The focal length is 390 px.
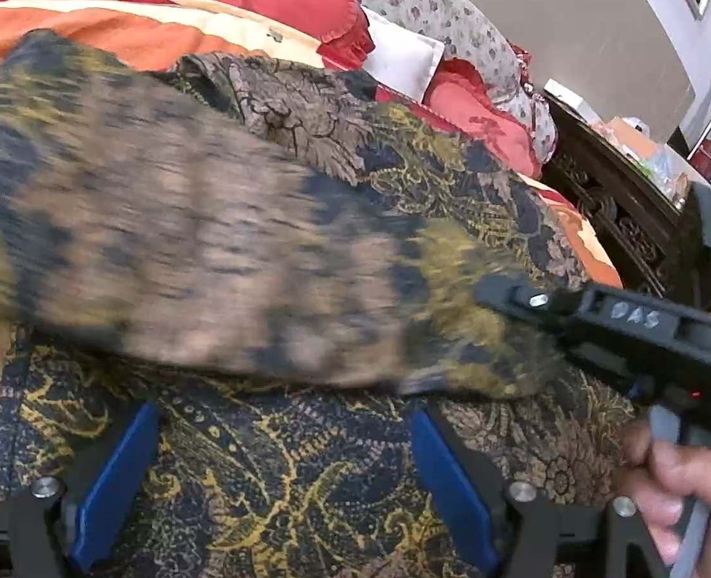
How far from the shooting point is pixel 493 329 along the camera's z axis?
17.9 centimetres

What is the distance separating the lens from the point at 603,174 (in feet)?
3.633

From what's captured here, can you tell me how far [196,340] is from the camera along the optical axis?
10.7 cm

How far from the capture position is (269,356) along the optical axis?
0.120 meters

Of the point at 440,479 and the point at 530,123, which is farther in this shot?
the point at 530,123

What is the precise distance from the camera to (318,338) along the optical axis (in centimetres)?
13.2

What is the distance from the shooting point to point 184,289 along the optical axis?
0.108 meters

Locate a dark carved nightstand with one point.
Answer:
(612, 201)

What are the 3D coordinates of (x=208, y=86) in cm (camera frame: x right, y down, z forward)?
(-8.1, -12.1, 19.7)

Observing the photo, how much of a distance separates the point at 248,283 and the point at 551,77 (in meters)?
1.698

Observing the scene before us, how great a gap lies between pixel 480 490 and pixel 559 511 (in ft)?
0.068

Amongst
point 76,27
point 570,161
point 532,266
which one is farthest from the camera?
point 570,161

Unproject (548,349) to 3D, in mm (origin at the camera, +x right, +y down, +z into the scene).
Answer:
(107, 31, 195)

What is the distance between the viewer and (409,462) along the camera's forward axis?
13.2 centimetres

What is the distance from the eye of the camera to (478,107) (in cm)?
89.7

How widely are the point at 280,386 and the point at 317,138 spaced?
16.2 centimetres
